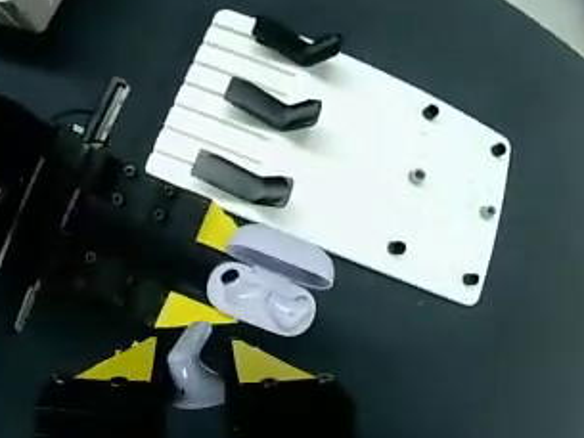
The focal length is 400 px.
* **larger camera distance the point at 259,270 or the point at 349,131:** the point at 349,131
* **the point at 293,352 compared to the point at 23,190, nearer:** the point at 23,190
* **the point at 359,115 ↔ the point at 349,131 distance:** 1.7cm
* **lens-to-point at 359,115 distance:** 32.0cm
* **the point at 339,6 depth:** 33.9cm
